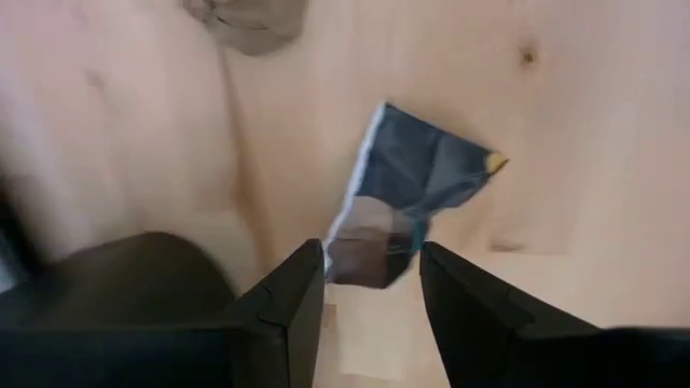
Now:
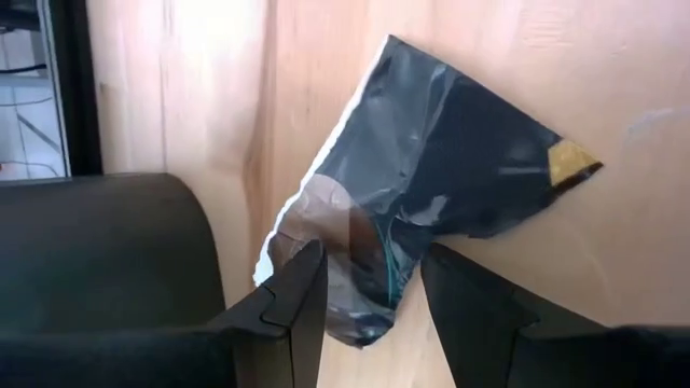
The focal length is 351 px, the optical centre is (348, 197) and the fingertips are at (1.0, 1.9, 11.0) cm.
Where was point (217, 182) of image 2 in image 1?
[208, 221]
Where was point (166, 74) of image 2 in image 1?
[119, 153]
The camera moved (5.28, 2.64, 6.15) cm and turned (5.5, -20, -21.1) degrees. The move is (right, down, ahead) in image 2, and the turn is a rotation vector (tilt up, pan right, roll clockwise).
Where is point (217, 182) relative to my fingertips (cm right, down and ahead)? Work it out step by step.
In image 1: (208, 221)
Lens distortion: small
Corrected for the turn = (208, 221) rotated by (-5.5, 20, 21.1) degrees = (329, 225)
Shift in x = 329 - 217 = 112 px
Pixels from centre = 329 - 348 = -19 px
Depth = (focal length * move right - pixels from centre * move ahead) / shift = (351 * 5.28 - (-19) * 6.15) / 112 = (1853.28 - (-116.85)) / 112 = 1970.13 / 112 = 17.6 cm
Right of the camera = (x - centre x) * depth / focal length = (217 - 348) * 17.6 / 351 = -6.6 cm
Down from the camera = (y - centre y) * depth / focal length = (182 - 197) * 17.6 / 351 = -0.8 cm
Offset = (right, down, depth) - fingertips = (-6.6, -0.8, 17.6) - (1.0, 1.9, 11.0) = (-7.6, -2.7, 6.6) cm
Is that point where the fingertips would close? no
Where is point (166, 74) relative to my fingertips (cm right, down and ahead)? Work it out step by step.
In image 1: (119, 153)
Lens distortion: small
Corrected for the turn = (119, 153) rotated by (-5.5, 20, 21.1) degrees = (286, 143)
Shift in x = 286 - 166 = 120 px
Pixels from centre = 286 - 348 = -62 px
Depth = (focal length * move right - pixels from centre * move ahead) / shift = (351 * 5.28 - (-62) * 6.15) / 120 = (1853.28 - (-381.3)) / 120 = 2234.58 / 120 = 18.6 cm
Right of the camera = (x - centre x) * depth / focal length = (166 - 348) * 18.6 / 351 = -9.6 cm
Down from the camera = (y - centre y) * depth / focal length = (74 - 197) * 18.6 / 351 = -6.5 cm
Offset = (right, down, depth) - fingertips = (-9.6, -6.5, 18.6) - (1.0, 1.9, 11.0) = (-10.6, -8.4, 7.6) cm
Is that point where the fingertips would close? no
